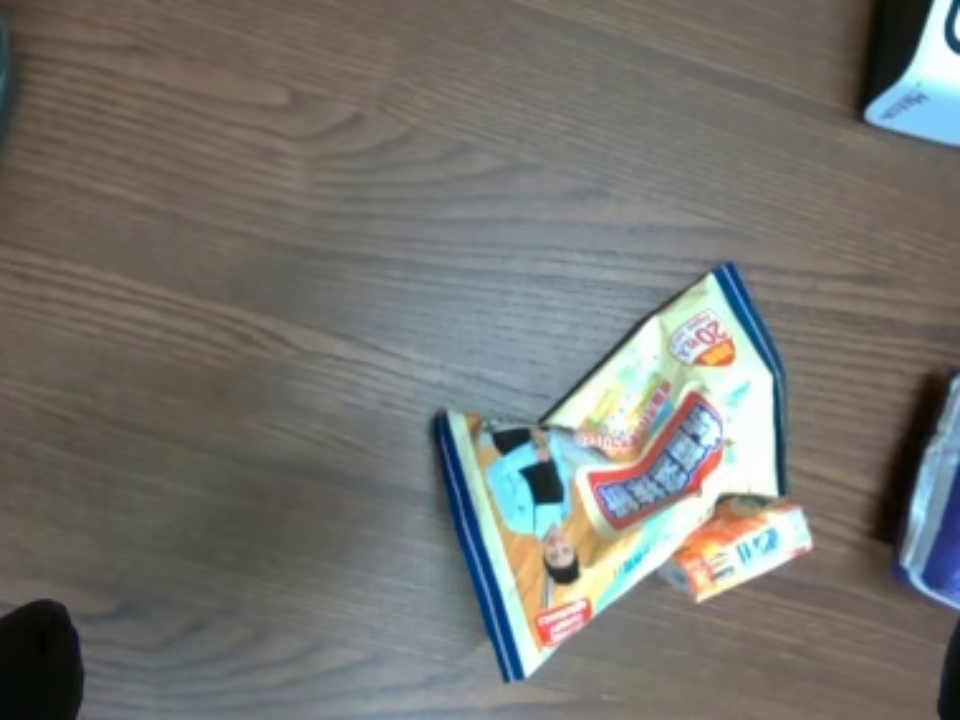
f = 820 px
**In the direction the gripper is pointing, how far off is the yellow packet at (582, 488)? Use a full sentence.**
Depth-wise, along the approach, the yellow packet at (582, 488) lies in front of the fingers by 0.278 meters.

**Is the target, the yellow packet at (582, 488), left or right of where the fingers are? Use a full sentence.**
The lateral correction needed for the yellow packet at (582, 488) is to the right.

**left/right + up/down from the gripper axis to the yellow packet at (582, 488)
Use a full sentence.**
In the end effector's frame, pointing the fingers straight at the yellow packet at (582, 488) calls for a shift of 0.042 meters right and 0.171 meters down.

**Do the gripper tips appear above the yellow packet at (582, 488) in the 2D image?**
No.

